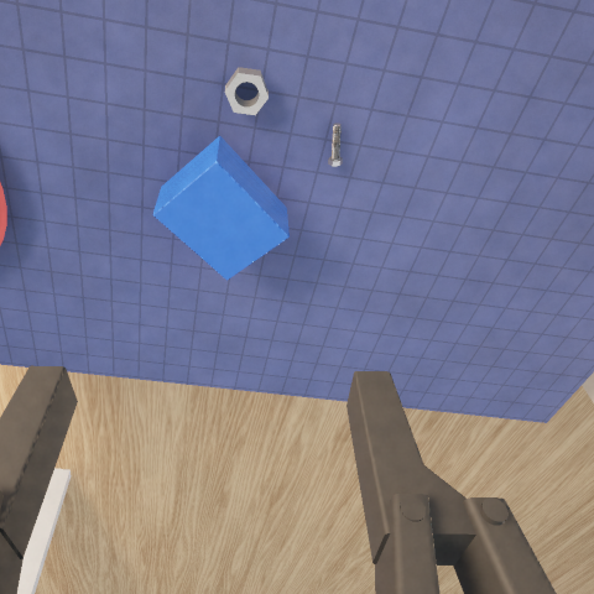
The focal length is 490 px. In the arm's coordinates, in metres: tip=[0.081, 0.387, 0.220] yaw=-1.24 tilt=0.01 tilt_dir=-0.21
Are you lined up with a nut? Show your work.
Nut: at (239, 102)
Going straight down, the gripper lands at: (237, 79)
Offset right in the picture ≈ 0.001 m
Offset up in the picture ≈ -0.016 m
Picture right, in the arm's axes = (cos(yaw), sin(yaw)) = (cos(-1.24), sin(-1.24)) = (0.325, -0.946)
Picture up, in the arm's axes = (-sin(yaw), cos(yaw)) = (0.946, 0.325)
Move = offset right · picture right + offset up · picture up = 0.001 · (0.325, -0.946) + (-0.016) · (0.946, 0.325) = (-0.015, -0.006) m
Goal = tip + move = (0.081, 0.387) + (-0.015, -0.006) = (0.066, 0.381) m
Length of the move = √((-0.015)² + (-0.006)²) = 0.016 m
Lined up (within 0.02 m)? 0.016 < 0.02, so yes
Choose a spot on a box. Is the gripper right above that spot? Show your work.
Box: at (222, 210)
Going straight down, the gripper lands at: (237, 79)
Offset right in the picture ≈ -0.011 m
Offset up in the picture ≈ -0.080 m
Picture right, in the arm's axes = (cos(yaw), sin(yaw)) = (cos(-1.24), sin(-1.24)) = (0.325, -0.946)
Picture up, in the arm's axes = (-sin(yaw), cos(yaw)) = (0.946, 0.325)
Move = offset right · picture right + offset up · picture up = -0.011 · (0.325, -0.946) + (-0.080) · (0.946, 0.325) = (-0.079, -0.016) m
Goal = tip + move = (0.081, 0.387) + (-0.079, -0.016) = (0.002, 0.371) m
Length of the move = √((-0.079)² + (-0.016)²) = 0.081 m
Lined up (within 0.02 m)? 0.081 ≥ 0.02, so no
